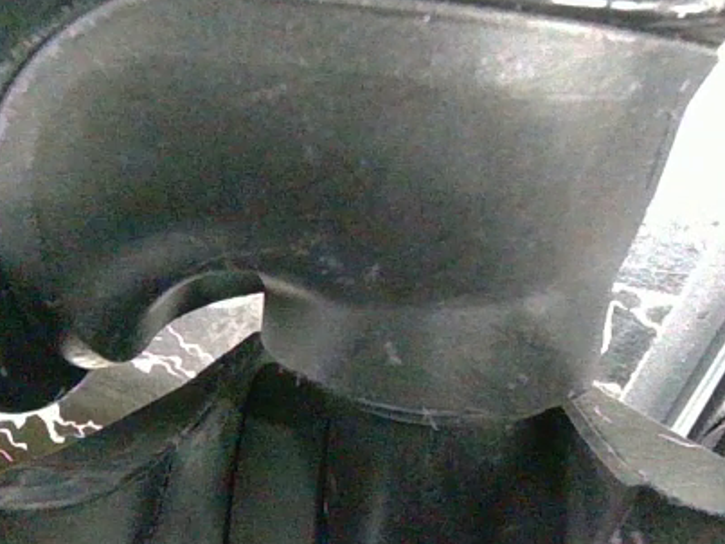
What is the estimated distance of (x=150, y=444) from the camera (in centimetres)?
9.0

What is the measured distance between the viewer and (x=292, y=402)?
107 mm

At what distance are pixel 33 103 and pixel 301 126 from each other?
1.09 inches

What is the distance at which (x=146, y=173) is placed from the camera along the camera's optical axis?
0.247 feet

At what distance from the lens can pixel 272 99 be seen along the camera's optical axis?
0.07 m

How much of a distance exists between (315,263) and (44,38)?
3.5cm

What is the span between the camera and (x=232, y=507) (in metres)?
0.11

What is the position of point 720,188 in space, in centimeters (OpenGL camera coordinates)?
(15.3, 3.6, -29.0)

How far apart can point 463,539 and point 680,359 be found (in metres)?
0.25

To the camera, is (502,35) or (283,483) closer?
(502,35)

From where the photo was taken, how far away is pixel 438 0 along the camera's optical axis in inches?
2.46

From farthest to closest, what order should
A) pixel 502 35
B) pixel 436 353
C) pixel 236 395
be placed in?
pixel 236 395 → pixel 436 353 → pixel 502 35

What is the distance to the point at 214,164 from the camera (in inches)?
2.90

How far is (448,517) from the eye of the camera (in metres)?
0.10

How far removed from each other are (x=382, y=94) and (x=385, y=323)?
1.14 inches

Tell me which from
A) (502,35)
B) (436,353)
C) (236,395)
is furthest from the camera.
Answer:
(236,395)

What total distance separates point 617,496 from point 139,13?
0.232 feet

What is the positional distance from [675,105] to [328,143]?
3.6 cm

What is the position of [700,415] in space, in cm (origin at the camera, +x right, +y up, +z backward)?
(15.8, -6.7, -31.9)

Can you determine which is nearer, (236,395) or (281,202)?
(281,202)

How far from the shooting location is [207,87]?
2.72 inches

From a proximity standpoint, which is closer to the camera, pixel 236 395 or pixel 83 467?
pixel 83 467

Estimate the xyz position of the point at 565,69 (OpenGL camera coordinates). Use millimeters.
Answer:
(19, 19, -65)
